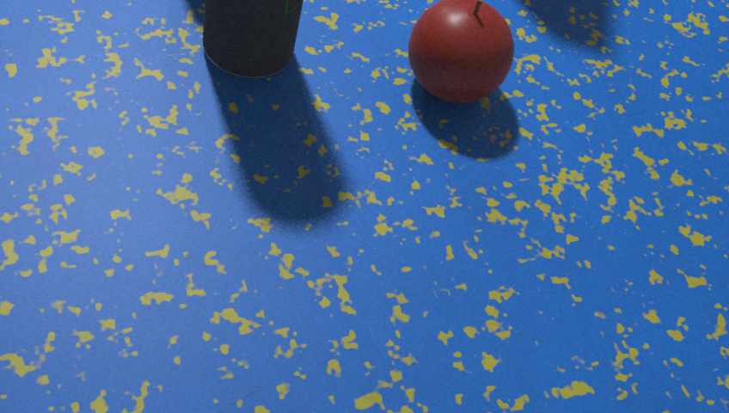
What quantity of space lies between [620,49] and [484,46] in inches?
5.73

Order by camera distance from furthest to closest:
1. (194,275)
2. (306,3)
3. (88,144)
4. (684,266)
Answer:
1. (306,3)
2. (684,266)
3. (88,144)
4. (194,275)

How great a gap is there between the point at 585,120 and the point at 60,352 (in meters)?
0.332

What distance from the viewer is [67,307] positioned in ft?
1.394

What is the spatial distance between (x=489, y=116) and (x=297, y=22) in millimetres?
127

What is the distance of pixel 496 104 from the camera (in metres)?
0.558

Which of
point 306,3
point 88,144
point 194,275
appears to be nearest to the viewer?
point 194,275

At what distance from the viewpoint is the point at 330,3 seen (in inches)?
22.89

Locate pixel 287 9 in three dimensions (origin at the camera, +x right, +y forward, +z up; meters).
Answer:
(-0.041, 0.492, 0.105)

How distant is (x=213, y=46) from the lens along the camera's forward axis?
51.7 cm

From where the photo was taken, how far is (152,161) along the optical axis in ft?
1.584

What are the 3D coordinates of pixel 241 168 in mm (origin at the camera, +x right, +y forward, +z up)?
(-66, 492, 20)

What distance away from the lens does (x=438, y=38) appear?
20.14 inches

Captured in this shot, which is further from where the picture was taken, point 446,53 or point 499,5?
point 499,5

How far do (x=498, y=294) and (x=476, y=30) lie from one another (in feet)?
0.480

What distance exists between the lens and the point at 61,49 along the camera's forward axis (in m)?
0.515

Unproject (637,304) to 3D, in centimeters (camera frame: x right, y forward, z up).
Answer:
(14.5, 49.1, -5.2)

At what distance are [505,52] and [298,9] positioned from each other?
0.117 metres

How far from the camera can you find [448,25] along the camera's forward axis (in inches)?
20.12

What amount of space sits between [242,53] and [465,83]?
0.409ft

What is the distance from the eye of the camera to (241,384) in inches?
16.53

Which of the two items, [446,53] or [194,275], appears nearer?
[194,275]
